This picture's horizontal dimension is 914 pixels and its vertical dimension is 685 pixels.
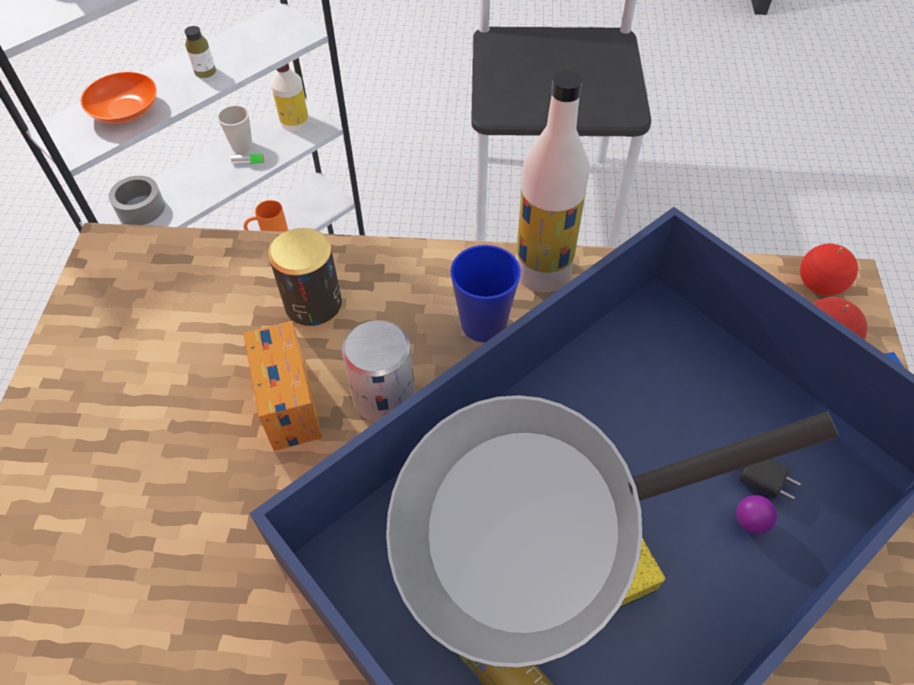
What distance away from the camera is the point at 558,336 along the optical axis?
0.932 m

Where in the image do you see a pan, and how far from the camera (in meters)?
(535, 524), 0.737 meters

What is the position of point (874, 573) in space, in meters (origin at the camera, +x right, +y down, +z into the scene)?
(0.432, 0.239, 0.805)

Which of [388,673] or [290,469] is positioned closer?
[388,673]

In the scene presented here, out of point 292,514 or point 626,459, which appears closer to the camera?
point 292,514

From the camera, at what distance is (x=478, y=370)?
839 mm

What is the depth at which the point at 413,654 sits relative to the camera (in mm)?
760

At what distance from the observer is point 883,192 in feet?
7.824

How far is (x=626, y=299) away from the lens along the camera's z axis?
3.312 ft

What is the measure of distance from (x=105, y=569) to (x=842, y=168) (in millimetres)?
2403

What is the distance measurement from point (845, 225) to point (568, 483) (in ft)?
6.381

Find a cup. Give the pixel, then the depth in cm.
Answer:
[484, 281], 97.1 cm

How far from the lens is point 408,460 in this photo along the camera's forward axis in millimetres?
759

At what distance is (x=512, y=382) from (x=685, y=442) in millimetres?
209

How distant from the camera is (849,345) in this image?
2.739 ft

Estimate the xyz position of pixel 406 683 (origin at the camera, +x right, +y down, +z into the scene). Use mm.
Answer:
(-48, 326, 745)

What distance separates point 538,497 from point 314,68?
2380mm

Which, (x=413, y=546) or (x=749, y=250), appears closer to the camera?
(x=413, y=546)

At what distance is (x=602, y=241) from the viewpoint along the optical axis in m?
2.280
